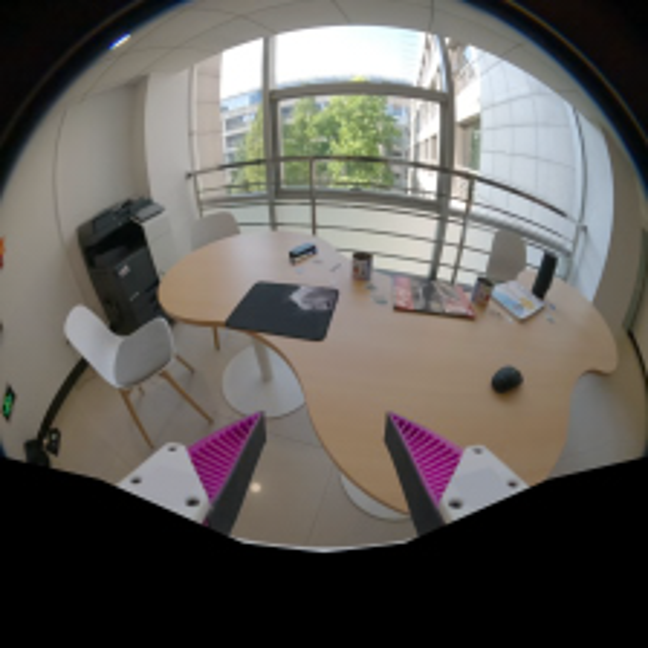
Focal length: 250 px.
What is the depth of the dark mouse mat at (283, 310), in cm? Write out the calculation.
Physical size ≈ 28.9 cm
Opposite edges: (239, 306), (332, 315)
Size in pixels = √((332 - 239)² + (315 - 306)²) = 93 px
Distance from the camera = focal length × physical size / size in pixels = 250 × 28.9 / 93 = 77.7 cm
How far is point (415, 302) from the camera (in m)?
0.763
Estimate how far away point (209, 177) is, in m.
2.098
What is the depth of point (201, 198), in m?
2.235
